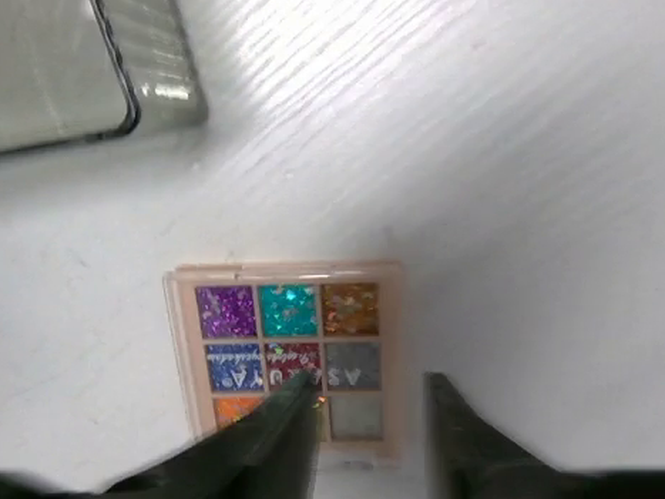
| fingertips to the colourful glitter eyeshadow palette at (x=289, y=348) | 43mm |
